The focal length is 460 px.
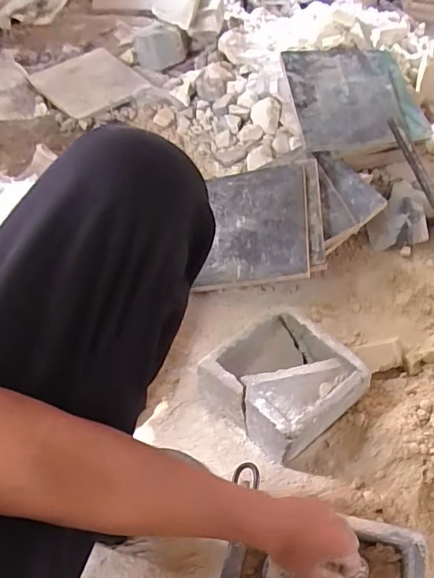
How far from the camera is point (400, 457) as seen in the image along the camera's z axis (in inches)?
25.87

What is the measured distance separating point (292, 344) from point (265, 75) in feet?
2.832

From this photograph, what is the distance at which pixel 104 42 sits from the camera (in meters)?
1.593

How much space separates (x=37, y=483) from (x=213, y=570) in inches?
16.37

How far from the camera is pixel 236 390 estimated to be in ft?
2.220

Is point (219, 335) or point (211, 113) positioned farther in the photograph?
point (211, 113)

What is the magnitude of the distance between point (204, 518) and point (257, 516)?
0.197 feet

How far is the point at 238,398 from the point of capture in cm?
68.1

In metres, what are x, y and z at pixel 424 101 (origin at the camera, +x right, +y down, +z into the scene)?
(0.553, -0.479, 1.268)

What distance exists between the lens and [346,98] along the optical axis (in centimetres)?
106.2

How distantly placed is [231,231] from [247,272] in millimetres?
106

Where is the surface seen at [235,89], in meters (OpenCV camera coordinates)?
(0.062, -0.501, 1.341)

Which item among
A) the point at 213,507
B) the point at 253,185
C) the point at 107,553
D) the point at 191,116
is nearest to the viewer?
the point at 213,507

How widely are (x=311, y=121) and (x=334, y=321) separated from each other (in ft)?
1.452

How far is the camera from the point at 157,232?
1.232 feet

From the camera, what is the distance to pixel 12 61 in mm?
1472

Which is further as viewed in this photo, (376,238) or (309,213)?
(376,238)

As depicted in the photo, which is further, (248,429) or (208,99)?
(208,99)

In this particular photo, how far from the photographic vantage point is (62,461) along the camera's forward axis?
11.80 inches

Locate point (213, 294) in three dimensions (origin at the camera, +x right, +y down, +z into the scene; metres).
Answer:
(-0.001, 0.020, 0.945)

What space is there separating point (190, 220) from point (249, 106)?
3.202 ft

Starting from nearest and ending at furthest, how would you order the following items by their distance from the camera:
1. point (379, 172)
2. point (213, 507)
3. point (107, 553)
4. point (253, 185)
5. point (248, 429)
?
point (213, 507) < point (107, 553) < point (248, 429) < point (253, 185) < point (379, 172)

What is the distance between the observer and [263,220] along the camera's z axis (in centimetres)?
93.2
